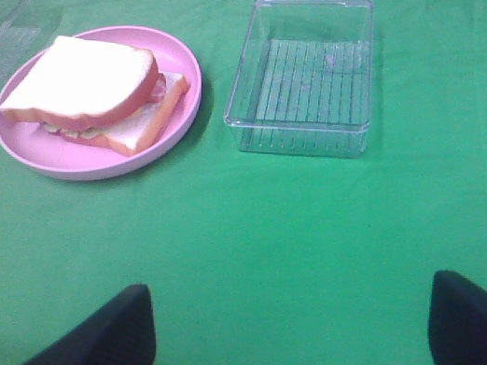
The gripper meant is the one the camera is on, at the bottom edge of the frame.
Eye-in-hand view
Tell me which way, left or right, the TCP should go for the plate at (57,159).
left

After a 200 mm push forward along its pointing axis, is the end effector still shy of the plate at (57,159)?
yes

